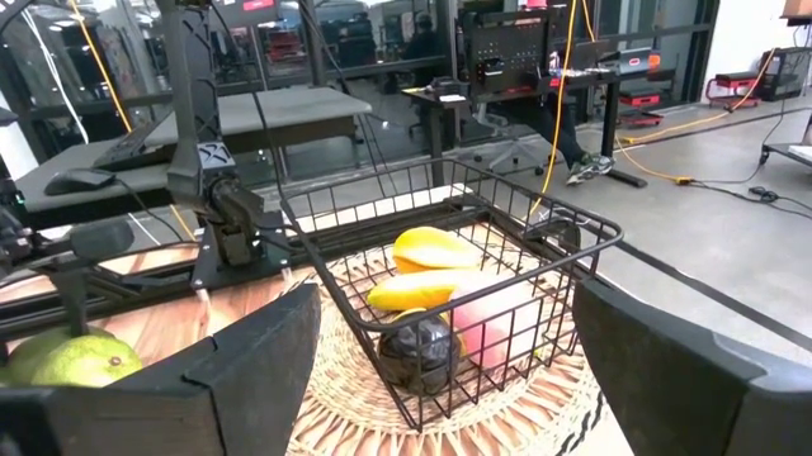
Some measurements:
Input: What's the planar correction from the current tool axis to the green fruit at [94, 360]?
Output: 276 mm left, 165 mm down
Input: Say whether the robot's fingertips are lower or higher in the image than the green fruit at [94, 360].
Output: higher
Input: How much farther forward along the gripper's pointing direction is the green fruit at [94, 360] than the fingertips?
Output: roughly 180 mm
